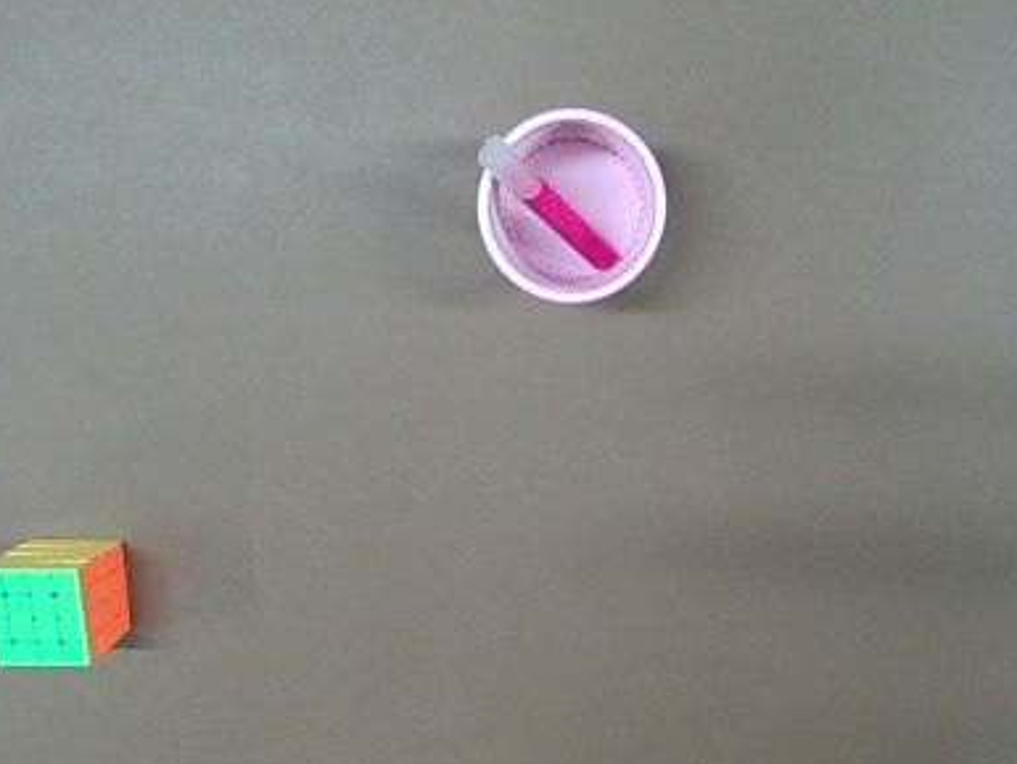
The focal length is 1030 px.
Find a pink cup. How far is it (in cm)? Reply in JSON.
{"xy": [593, 159], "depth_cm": 56.4}
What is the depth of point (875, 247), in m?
0.583
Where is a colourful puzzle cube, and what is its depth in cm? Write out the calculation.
Location: (51, 601)
Endpoints: (52, 540), (52, 664)
Span in the image = 664 - 540 = 124 px
Real span ≈ 7.5 cm
Distance from the camera = focal length · real span / span in the image = 1030 · 7.5 / 124 = 62.3 cm
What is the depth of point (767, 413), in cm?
60.8
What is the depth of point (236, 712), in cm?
66.2
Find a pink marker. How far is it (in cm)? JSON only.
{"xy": [497, 159], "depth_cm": 46.9}
